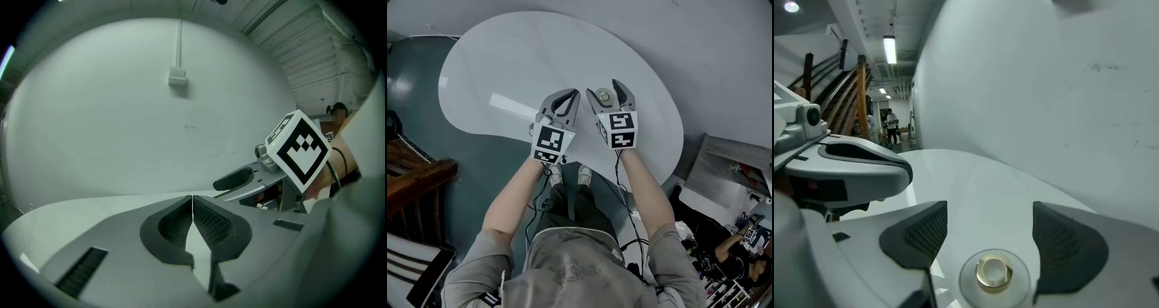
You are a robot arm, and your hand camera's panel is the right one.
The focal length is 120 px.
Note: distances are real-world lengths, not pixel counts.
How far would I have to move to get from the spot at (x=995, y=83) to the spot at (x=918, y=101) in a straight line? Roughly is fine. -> 256 cm.
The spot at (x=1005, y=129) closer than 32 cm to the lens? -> No.
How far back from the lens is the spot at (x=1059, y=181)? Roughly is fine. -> 29 cm.
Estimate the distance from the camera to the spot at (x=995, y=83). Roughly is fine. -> 43 cm.
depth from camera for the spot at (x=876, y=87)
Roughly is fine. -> 391 cm.
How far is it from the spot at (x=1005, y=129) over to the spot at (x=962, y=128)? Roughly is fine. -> 41 cm.
